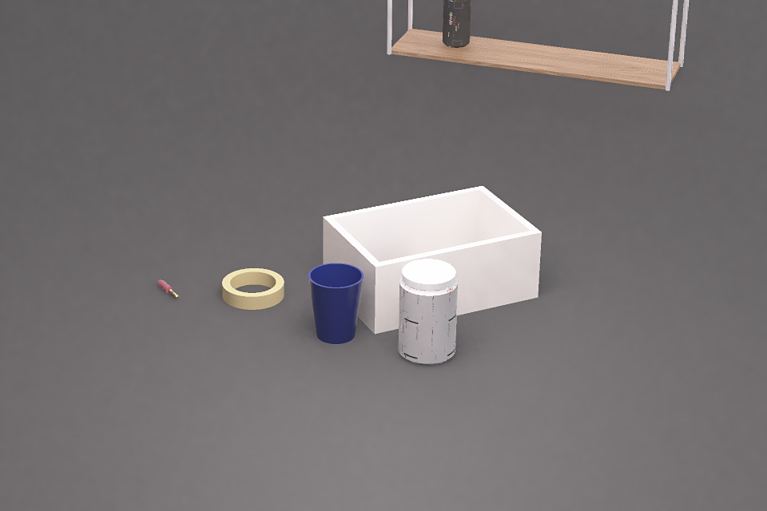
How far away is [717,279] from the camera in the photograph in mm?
3091

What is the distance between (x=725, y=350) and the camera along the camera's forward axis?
113.03 inches

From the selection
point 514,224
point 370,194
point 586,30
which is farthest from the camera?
point 586,30

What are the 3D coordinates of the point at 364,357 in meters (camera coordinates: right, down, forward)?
(-0.029, 0.158, 2.838)

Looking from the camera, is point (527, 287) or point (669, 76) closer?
point (527, 287)

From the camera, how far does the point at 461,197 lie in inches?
122.22

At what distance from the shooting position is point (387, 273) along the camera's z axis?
9.404 feet

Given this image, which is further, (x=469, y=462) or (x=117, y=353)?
(x=117, y=353)

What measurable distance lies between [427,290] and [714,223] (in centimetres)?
75.6

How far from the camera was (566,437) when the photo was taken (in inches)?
103.82

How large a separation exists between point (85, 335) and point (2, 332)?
0.432ft

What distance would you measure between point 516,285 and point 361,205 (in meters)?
0.451

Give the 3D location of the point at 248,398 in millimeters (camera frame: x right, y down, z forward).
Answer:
(-202, 214, 2723)

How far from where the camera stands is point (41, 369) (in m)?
2.793

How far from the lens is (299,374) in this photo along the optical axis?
2.790 m

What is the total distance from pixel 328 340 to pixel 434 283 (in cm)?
22.2

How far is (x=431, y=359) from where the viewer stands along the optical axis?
280.8cm
